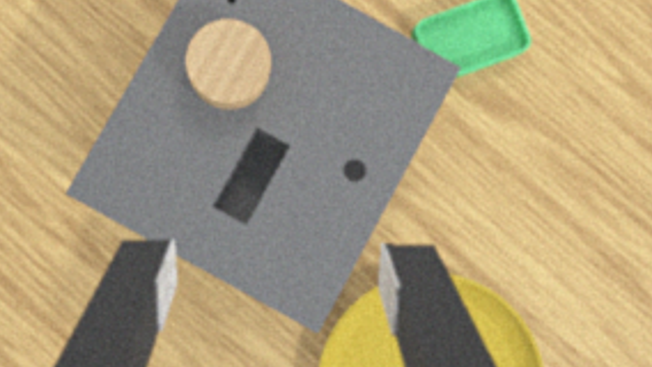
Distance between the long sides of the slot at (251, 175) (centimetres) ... 2 cm
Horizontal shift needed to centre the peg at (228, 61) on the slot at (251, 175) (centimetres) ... 6 cm
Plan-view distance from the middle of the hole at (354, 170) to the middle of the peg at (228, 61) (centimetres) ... 9 cm
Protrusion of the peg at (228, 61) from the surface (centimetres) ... 2 cm
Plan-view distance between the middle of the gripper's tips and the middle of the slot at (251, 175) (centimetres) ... 4 cm
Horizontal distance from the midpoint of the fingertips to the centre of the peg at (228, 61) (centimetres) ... 10 cm
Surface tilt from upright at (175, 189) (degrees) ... 90°
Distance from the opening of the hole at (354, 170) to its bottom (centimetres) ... 1 cm
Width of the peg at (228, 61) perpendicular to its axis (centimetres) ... 4 cm
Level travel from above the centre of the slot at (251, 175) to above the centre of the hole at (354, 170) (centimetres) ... 6 cm
